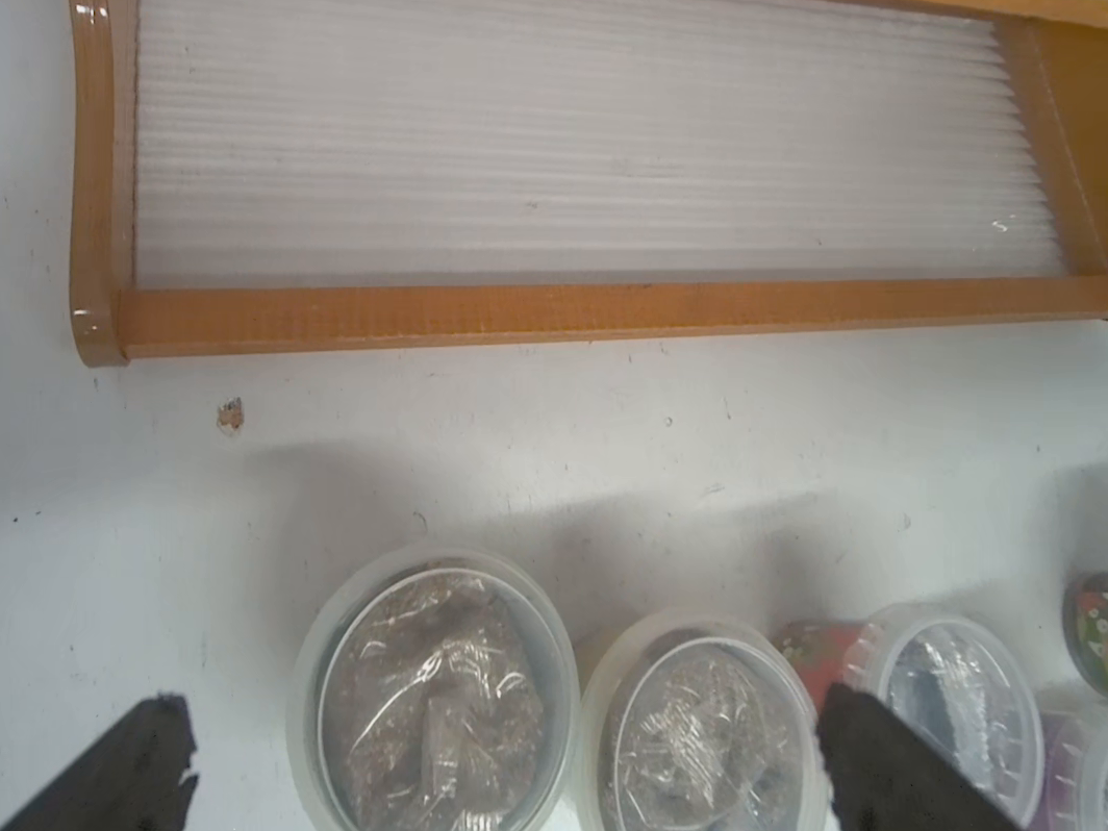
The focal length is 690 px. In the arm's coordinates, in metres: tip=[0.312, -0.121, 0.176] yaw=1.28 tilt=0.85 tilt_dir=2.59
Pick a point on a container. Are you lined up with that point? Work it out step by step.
Container: pixel (434, 679)
Going straight down, the gripper lands at: (362, 648)
Offset right in the picture ≈ 0.020 m
Offset up in the picture ≈ -0.008 m
Picture right, in the arm's axes = (cos(yaw), sin(yaw)) = (cos(1.28), sin(1.28)) = (0.287, 0.958)
Picture up, in the arm's axes = (-sin(yaw), cos(yaw)) = (-0.958, 0.287)
Move = offset right · picture right + offset up · picture up = 0.020 · (0.287, 0.958) + (-0.008) · (-0.958, 0.287) = (0.013, 0.017) m
New position = tip + move = (0.312, -0.121) + (0.013, 0.017) = (0.325, -0.104) m
Length of the move = √(0.013² + 0.017²) = 0.021 m
Lined up (within 0.02 m)? 0.021 ≥ 0.02, so no
